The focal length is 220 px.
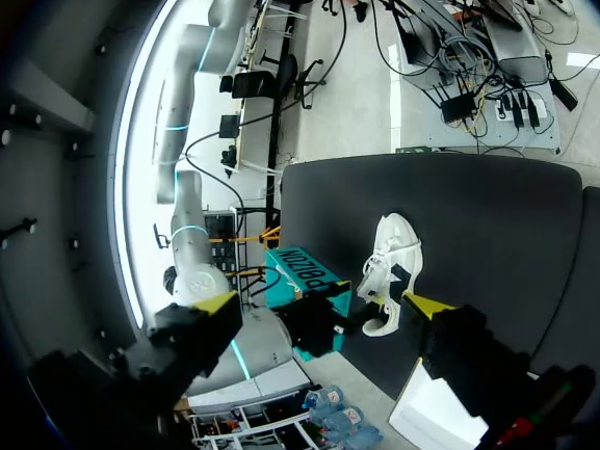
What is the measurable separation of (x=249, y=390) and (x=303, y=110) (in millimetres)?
3893

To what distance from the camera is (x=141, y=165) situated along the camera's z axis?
2.53m

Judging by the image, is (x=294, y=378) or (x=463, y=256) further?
(x=294, y=378)

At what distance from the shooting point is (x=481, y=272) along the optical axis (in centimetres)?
29.5

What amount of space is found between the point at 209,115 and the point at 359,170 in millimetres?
2982

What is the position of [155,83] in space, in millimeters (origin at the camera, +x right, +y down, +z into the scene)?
(-2274, -2118, 2272)

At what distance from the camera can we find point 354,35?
156.6 centimetres

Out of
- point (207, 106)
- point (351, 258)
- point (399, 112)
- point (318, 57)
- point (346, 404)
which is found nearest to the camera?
point (351, 258)

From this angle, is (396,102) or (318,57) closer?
(396,102)

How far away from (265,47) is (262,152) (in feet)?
6.34

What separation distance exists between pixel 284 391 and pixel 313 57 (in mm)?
4582

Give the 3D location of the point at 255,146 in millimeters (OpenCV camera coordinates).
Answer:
(-717, -1235, 3245)

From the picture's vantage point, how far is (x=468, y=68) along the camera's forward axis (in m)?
0.61

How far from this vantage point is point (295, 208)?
102.4 centimetres

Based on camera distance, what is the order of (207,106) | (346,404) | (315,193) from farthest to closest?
1. (207,106)
2. (346,404)
3. (315,193)

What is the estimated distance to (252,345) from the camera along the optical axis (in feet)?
0.81

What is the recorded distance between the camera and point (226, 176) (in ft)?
10.12

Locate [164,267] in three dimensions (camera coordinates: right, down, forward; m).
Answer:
(-2.157, 0.678, 2.958)

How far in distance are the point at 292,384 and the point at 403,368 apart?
2929 mm

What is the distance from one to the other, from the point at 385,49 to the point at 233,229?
279.5cm

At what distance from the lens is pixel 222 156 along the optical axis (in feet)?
9.80

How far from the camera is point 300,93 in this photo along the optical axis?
2.35 metres

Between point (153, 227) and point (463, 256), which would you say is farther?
point (153, 227)
